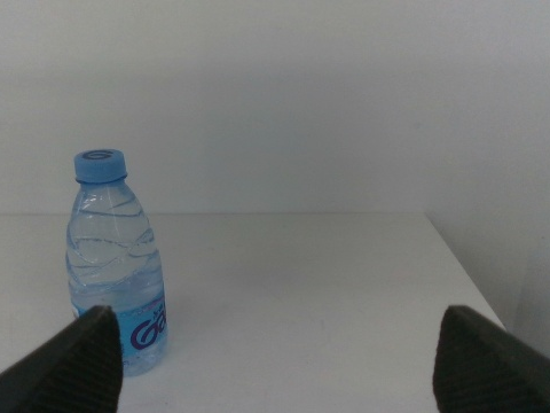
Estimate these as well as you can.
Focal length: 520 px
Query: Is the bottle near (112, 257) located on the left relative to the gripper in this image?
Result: Yes.
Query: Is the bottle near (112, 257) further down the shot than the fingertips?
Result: No.
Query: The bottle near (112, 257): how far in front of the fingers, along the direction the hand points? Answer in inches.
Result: 8.2 inches or so.
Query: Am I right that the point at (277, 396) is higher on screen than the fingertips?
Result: No.
